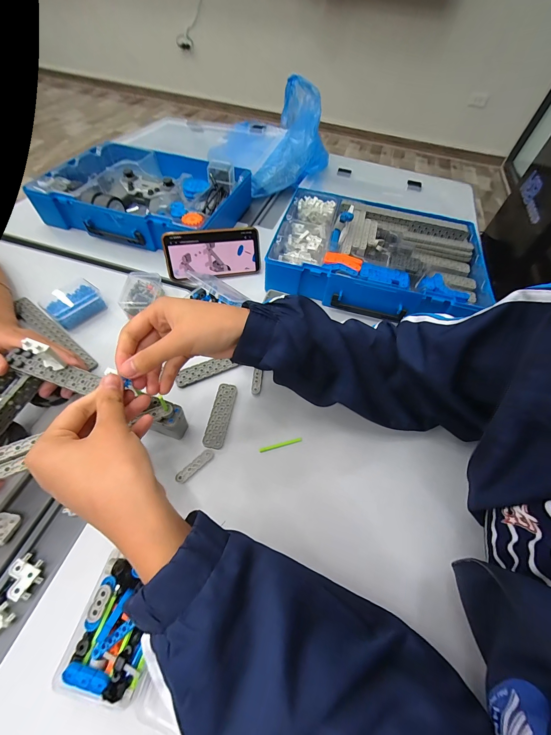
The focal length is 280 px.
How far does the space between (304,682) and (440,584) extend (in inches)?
7.67

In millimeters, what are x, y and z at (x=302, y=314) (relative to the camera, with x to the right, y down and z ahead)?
(26, -52, 276)

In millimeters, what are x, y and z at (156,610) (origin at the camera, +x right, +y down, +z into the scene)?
(-68, 138, 162)

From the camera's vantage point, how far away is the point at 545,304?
0.727 feet

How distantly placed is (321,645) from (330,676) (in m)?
0.015

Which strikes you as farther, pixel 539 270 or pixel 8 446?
pixel 539 270

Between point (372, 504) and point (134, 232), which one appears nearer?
point (372, 504)

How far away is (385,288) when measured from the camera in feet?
1.433

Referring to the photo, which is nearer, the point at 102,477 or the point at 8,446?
the point at 102,477

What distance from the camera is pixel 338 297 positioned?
46.2cm

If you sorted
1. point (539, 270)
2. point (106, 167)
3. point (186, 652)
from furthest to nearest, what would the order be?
point (539, 270)
point (106, 167)
point (186, 652)

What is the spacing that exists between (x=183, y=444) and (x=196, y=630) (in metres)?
0.209

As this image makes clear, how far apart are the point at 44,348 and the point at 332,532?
355 millimetres

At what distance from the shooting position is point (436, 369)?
28.1 cm

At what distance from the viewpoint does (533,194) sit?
1.358 m

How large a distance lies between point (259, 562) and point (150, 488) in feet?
0.302

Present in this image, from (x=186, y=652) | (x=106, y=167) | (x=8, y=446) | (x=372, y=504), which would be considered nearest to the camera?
(x=186, y=652)

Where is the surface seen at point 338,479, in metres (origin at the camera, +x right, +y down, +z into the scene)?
(0.076, 0.134, 0.344)

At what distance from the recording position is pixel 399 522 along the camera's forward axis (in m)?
0.320

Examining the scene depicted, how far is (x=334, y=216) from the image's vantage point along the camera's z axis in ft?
1.911

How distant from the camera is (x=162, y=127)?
0.821 metres

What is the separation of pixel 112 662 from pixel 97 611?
3.7cm

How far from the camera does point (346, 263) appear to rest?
460 mm
